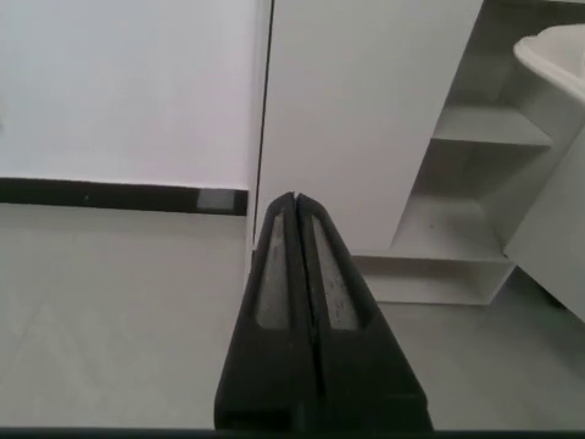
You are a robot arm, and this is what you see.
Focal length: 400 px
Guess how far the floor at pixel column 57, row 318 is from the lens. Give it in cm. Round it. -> The camera is 59 centimeters from the floor at pixel column 57, row 318.
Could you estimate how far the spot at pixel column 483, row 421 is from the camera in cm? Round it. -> Approximately 57 centimeters.
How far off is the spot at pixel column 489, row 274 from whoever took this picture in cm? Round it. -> The spot at pixel column 489, row 274 sits about 72 centimeters away.
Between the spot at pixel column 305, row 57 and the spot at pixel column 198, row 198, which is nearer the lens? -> The spot at pixel column 305, row 57 is closest.
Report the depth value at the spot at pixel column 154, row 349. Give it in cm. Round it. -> I'd say 58 centimeters.
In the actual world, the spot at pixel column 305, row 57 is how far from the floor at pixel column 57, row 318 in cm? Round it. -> Just about 53 centimeters.
